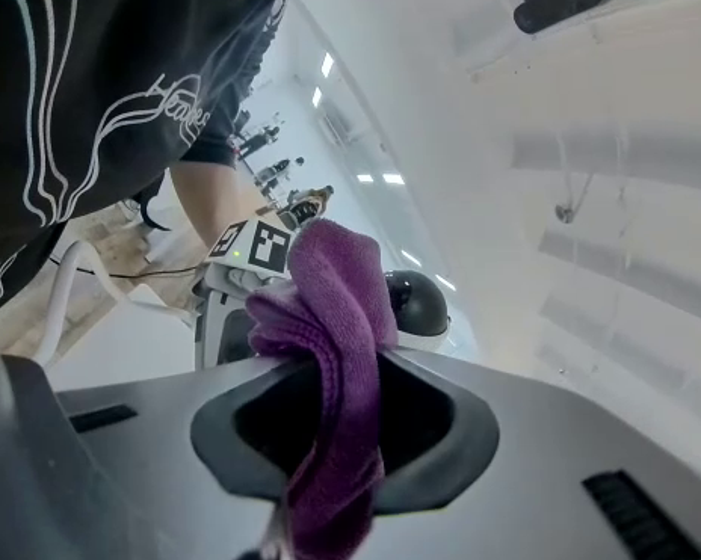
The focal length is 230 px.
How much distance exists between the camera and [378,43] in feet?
5.374

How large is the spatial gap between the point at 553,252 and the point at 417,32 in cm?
373.8

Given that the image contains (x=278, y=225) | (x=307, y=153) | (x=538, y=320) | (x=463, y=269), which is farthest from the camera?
(x=307, y=153)

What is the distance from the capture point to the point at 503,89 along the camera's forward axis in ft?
5.483

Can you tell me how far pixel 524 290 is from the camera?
12.159 ft

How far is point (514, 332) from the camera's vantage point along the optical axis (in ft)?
13.921

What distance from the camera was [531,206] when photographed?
2737 millimetres

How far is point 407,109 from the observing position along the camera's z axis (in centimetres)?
204.5

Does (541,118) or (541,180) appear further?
(541,180)

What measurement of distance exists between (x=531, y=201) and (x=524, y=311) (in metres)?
2.369

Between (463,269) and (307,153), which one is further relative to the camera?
(307,153)

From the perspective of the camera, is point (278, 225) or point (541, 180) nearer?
point (278, 225)

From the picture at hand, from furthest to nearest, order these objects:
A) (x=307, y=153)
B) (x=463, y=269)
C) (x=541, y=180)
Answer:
(x=307, y=153), (x=463, y=269), (x=541, y=180)

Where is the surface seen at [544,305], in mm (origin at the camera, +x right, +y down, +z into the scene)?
(3892, 689, 3840)

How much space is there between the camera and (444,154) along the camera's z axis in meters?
2.353

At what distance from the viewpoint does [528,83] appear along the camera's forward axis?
55.04 inches

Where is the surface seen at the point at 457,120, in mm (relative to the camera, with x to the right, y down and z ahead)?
(1315, -1877, 2143)

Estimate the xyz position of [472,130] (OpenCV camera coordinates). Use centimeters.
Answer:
(154.5, -179.7, 221.7)

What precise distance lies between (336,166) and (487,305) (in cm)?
551.9

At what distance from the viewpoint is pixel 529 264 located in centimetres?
343.3

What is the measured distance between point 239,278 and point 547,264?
4.585 meters

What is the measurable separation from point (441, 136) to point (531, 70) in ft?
4.070

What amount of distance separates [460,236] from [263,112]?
20.647 ft
